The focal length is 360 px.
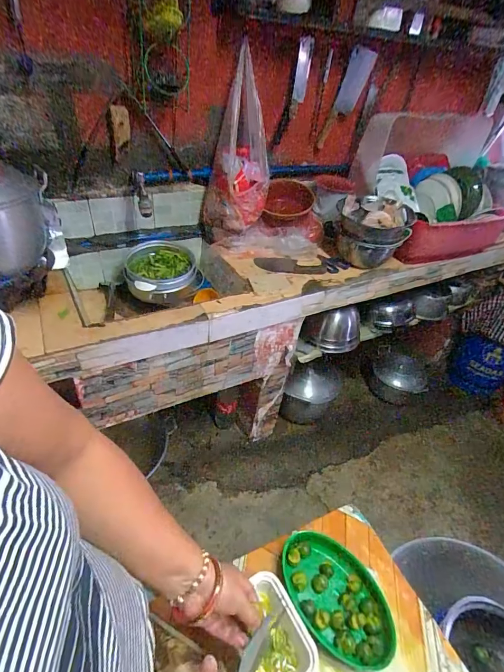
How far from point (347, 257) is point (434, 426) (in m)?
1.078

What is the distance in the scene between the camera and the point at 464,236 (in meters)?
1.325

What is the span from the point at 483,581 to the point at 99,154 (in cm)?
148.5

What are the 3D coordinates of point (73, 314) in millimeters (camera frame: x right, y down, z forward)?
(-474, -57, 948)

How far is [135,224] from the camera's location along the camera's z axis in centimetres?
122.2

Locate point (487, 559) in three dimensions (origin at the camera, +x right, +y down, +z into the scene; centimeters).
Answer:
(51.7, 48.9, 78.1)

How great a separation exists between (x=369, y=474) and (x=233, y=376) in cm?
78.8

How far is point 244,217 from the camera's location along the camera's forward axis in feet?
3.870

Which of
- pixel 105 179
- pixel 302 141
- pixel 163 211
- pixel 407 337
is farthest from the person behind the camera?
pixel 407 337

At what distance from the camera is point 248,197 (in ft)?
3.728

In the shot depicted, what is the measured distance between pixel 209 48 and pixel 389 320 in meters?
1.176

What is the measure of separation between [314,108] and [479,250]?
0.912 metres

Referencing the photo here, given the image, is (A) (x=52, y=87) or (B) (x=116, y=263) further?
(B) (x=116, y=263)

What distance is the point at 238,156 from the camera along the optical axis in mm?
1217

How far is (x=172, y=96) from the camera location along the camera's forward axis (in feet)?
3.525

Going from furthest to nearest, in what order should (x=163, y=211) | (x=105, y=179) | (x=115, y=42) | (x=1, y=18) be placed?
(x=163, y=211), (x=105, y=179), (x=115, y=42), (x=1, y=18)

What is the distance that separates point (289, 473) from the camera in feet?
4.950

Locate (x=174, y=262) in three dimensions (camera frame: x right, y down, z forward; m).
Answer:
(-0.271, -0.256, 1.237)

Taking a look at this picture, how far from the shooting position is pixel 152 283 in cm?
109.6

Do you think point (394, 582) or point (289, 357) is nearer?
point (394, 582)

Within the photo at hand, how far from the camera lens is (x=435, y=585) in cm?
80.4

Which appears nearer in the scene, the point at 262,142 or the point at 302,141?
the point at 262,142

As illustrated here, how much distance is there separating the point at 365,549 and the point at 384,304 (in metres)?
1.131
